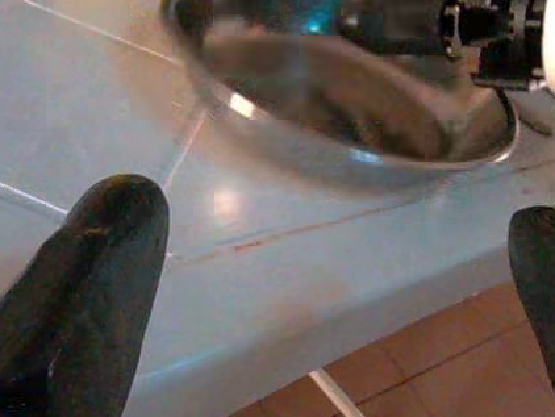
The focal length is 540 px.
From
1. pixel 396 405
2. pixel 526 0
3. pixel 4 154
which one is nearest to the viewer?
pixel 4 154

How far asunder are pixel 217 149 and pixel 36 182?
6.4 centimetres

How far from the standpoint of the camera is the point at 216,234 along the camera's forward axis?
172 millimetres

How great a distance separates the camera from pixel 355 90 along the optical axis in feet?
0.88

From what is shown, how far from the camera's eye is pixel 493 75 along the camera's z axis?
22.9cm

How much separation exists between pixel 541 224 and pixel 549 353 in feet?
0.07

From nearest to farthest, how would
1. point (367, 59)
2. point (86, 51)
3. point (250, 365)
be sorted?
point (250, 365), point (86, 51), point (367, 59)

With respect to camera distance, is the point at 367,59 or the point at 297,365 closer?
the point at 297,365

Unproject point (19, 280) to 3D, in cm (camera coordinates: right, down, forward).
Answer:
(-3.2, 0.9, 6.9)

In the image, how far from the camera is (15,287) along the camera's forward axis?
0.222ft

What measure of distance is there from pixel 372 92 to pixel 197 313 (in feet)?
0.54

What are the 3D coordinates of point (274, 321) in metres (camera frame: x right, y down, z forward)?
(-0.001, 0.031, 0.151)

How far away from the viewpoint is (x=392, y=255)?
182 mm

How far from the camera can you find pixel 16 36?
0.23m

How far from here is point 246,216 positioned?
0.592 ft

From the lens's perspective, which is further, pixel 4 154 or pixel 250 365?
pixel 4 154

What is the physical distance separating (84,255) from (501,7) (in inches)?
8.09

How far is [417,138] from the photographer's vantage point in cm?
24.5

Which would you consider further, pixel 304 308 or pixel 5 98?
pixel 5 98

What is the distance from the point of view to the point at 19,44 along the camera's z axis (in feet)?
0.75

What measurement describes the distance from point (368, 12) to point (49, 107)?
151 millimetres

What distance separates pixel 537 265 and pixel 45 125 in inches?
6.59

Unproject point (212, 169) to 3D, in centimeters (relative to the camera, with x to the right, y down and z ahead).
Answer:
(-2.3, -1.4, 19.4)
